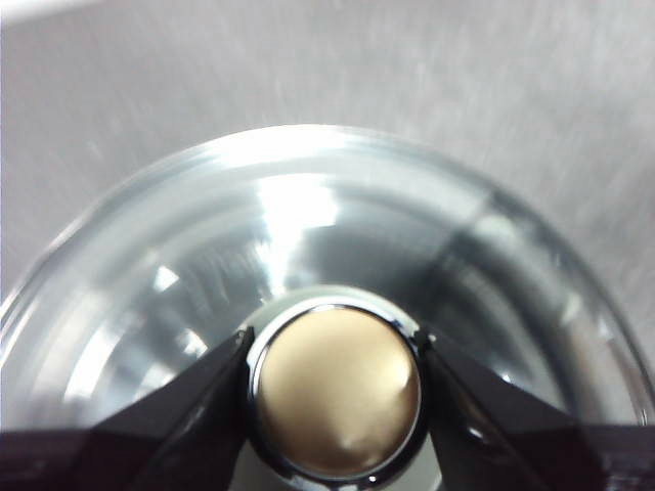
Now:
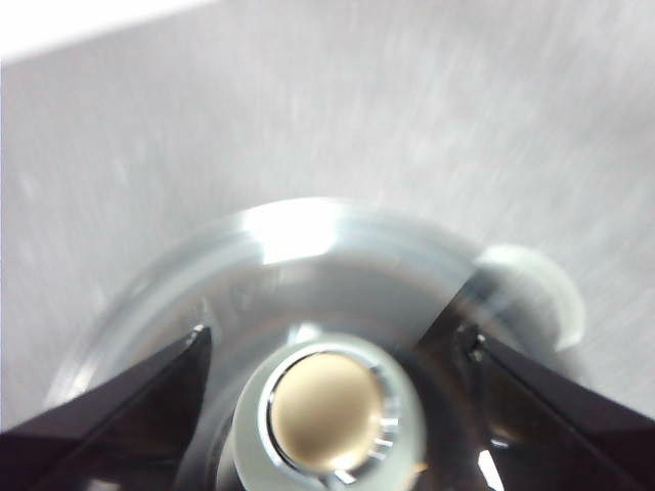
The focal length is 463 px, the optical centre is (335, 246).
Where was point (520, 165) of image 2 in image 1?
[507, 146]
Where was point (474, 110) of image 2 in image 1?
[459, 93]
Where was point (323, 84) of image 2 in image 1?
[305, 65]
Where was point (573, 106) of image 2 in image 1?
[556, 89]
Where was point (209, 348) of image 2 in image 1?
on the gripper
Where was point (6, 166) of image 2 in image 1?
out of view
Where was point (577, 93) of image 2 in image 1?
[560, 77]
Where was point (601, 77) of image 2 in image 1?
[582, 61]
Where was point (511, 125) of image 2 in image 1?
[496, 107]
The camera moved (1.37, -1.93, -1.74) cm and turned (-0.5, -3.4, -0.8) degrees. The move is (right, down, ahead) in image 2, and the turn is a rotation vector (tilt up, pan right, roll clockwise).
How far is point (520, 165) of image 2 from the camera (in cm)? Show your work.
Same point in image 1: (507, 146)
Lens distortion: small
With the camera's turn undone = (507, 146) rotated by (0.5, 3.4, 0.8) degrees = (541, 142)
Parallax in y = 142 - 165 = -23 px
Pixels from centre = 142 - 246 = -104 px
Depth = (focal length · move down - pixels from centre · move ahead) / parallax = (463 · (-1.93) - (-104) · (-1.74)) / (-23) = (-893.59 - 180.96) / (-23) = -1074.55 / (-23) = 46.7 cm
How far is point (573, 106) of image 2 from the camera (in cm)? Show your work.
Same point in image 1: (556, 89)
Lens distortion: small
With the camera's turn undone = (556, 89) rotated by (0.5, 3.4, 0.8) degrees = (594, 83)
Parallax in y = 83 - 106 = -23 px
Pixels from centre = 83 - 246 = -163 px
Depth = (focal length · move down - pixels from centre · move ahead) / parallax = (463 · (-1.93) - (-163) · (-1.74)) / (-23) = (-893.59 - 283.62) / (-23) = -1177.21 / (-23) = 51.2 cm
